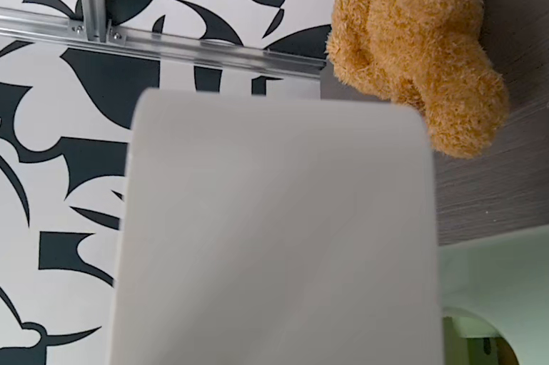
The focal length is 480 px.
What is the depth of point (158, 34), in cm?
83.8
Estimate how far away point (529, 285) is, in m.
0.187
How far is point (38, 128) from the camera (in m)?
0.776
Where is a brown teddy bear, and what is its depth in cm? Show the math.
Location: (405, 53)
Edge pixels: (328, 54), (481, 19)
Apparent size = √((481 − 328)² + (54 − 19)²) = 157 px
Physical size ≈ 17.4 cm
Distance = focal length × physical size ÷ apparent size = 480 × 17.4 ÷ 157 = 53.2 cm
